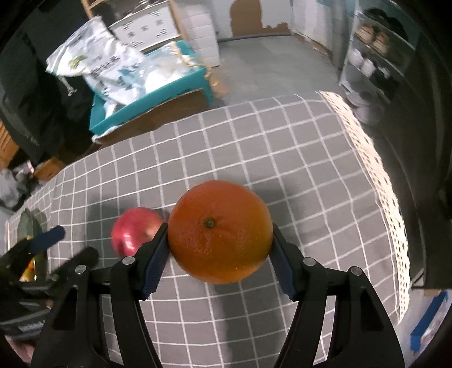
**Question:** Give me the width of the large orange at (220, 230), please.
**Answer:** About 6.2 cm.

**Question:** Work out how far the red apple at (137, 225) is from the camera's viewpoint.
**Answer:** About 17.1 cm.

